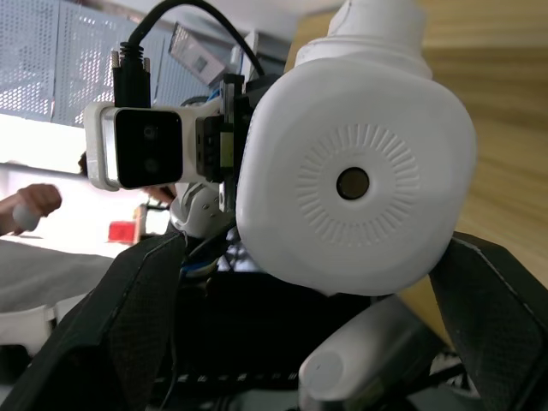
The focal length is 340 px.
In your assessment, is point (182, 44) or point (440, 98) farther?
point (182, 44)

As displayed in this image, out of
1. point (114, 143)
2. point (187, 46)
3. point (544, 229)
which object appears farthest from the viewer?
point (187, 46)

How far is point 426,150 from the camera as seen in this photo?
0.249 feet

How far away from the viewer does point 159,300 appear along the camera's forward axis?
0.260ft

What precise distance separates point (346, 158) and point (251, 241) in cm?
3.0

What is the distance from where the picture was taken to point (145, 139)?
173mm

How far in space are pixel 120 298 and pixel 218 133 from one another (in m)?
0.132

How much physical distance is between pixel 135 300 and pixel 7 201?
88.5 cm

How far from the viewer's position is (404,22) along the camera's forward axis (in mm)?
89

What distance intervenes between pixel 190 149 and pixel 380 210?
140 millimetres

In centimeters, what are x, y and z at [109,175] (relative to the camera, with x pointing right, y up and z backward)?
(-8.5, 1.6, -17.1)

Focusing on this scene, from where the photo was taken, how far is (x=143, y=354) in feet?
0.232

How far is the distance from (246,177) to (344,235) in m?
0.028

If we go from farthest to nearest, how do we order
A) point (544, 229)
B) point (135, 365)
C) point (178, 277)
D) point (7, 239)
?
point (7, 239) > point (544, 229) > point (178, 277) > point (135, 365)

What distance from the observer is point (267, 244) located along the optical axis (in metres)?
0.082

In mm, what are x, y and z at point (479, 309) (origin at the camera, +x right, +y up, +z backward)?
(46, -23, -74)

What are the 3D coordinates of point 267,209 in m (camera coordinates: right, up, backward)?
(-0.001, -0.001, -0.080)

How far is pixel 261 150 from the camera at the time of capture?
0.077m

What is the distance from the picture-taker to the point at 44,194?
2.466 ft

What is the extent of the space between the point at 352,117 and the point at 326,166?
0.012 metres

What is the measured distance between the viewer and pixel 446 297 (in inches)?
3.44

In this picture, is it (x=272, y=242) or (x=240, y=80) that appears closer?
(x=272, y=242)

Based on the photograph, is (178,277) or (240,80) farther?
(240,80)
